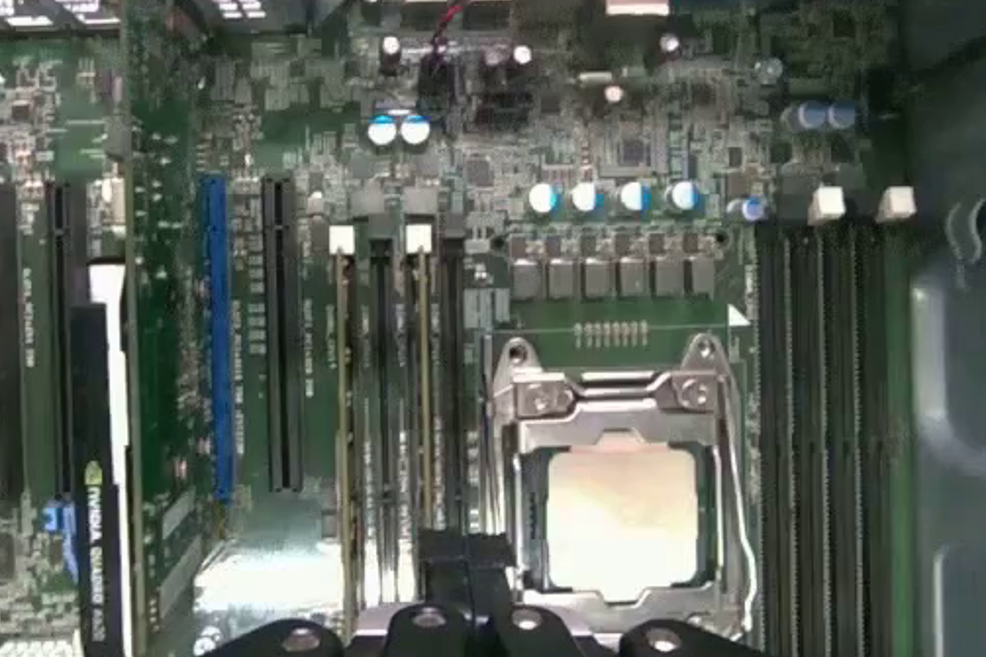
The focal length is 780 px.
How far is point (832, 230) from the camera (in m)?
0.225
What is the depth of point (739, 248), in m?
0.230
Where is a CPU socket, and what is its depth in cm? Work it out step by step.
Location: (624, 473)
Edges: (484, 490), (743, 485)
Apparent size = √((743 - 484)² + (490 - 485)²) = 259 px
Physical size ≈ 7.6 cm
Distance = focal length × physical size / apparent size = 780 × 7.6 / 259 = 22.9 cm
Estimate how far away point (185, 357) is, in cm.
18.8
